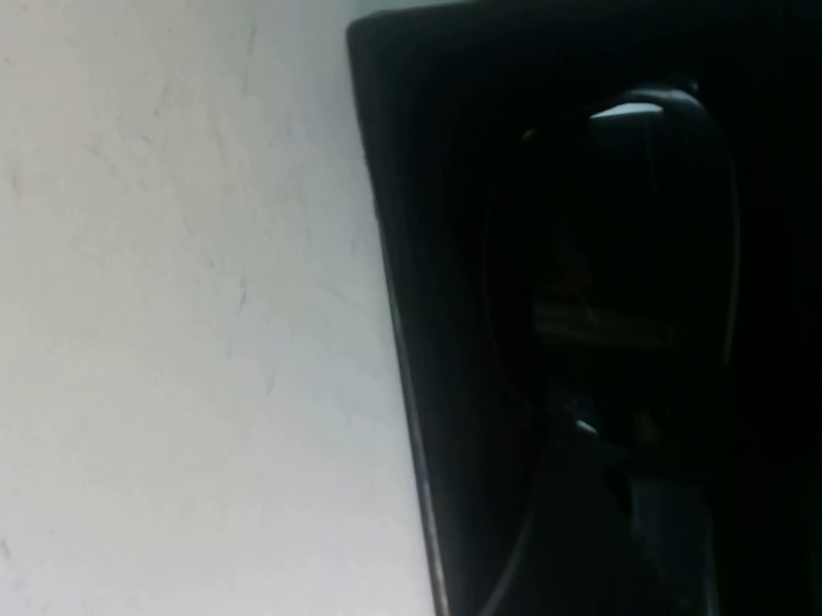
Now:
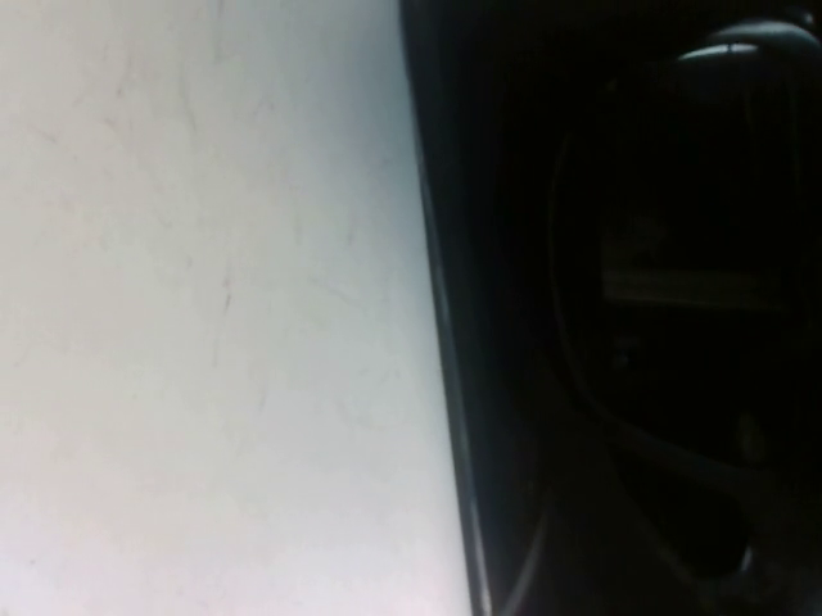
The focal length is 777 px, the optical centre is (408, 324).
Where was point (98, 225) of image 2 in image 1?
[129, 230]
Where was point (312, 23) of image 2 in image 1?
[330, 64]
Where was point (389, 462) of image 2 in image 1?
[379, 453]
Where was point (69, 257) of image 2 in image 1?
[101, 257]
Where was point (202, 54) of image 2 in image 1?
[232, 85]
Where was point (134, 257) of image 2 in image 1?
[160, 260]
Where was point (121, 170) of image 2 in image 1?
[153, 182]
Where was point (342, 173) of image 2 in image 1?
[350, 194]
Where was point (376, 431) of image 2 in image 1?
[369, 424]
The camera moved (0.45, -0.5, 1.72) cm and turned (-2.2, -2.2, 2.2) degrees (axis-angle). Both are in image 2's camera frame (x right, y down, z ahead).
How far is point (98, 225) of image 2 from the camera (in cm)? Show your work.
Match in image 1: (129, 230)
Lens distortion: small
With the camera's turn undone = (129, 230) rotated by (2.2, 2.2, -2.2) degrees = (157, 211)
Disparity in x = 157 − 98 = 59 px
Pixels from centre = 157 − 408 = -251 px
Depth = (focal length × move right − pixels from centre × move ahead) ÷ disparity = (777 × 0.45 − (-251) × 1.72) ÷ 59 = (349.65 − (-431.72)) ÷ 59 = 781.37 ÷ 59 = 13.2 cm
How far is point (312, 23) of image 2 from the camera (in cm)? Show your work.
Match in image 1: (330, 64)
Lens distortion: small
With the camera's turn undone = (330, 64) rotated by (2.2, 2.2, -2.2) degrees = (349, 34)
Disparity in x = 349 − 312 = 37 px
Pixels from centre = 349 − 408 = -59 px
Depth = (focal length × move right − pixels from centre × move ahead) ÷ disparity = (777 × 0.45 − (-59) × 1.72) ÷ 37 = (349.65 − (-101.48)) ÷ 37 = 451.13 ÷ 37 = 12.2 cm
